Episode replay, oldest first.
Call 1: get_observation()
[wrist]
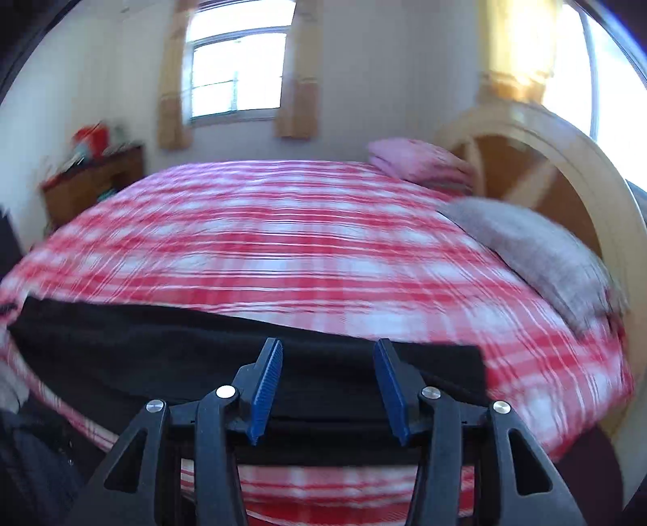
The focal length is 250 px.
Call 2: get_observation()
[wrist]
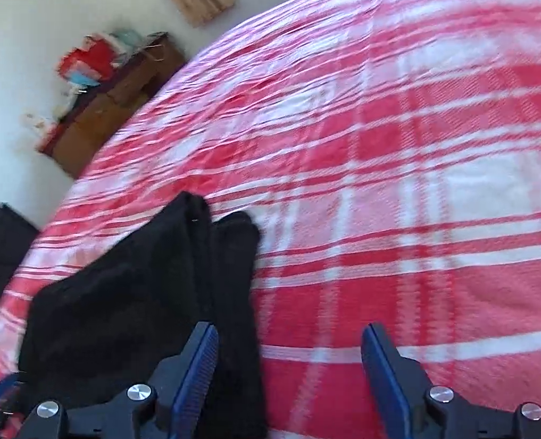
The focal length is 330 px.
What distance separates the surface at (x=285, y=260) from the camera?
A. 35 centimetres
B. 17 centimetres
B
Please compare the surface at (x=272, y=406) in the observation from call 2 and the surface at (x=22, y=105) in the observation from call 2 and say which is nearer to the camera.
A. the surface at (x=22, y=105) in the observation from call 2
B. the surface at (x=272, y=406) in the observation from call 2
B
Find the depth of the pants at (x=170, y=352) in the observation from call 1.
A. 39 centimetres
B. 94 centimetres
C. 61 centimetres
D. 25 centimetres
D
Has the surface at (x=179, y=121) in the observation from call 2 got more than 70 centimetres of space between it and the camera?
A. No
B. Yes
A
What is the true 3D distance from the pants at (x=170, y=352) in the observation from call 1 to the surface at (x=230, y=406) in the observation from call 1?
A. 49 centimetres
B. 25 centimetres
B
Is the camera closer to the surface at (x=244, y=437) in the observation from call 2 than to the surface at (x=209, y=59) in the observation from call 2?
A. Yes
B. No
A
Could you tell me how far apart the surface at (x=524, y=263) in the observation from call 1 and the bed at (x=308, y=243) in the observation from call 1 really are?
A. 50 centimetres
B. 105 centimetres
A
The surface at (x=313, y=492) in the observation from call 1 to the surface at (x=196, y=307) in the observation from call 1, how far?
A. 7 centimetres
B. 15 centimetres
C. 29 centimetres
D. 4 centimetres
C
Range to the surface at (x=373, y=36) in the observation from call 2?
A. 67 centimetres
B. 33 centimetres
B
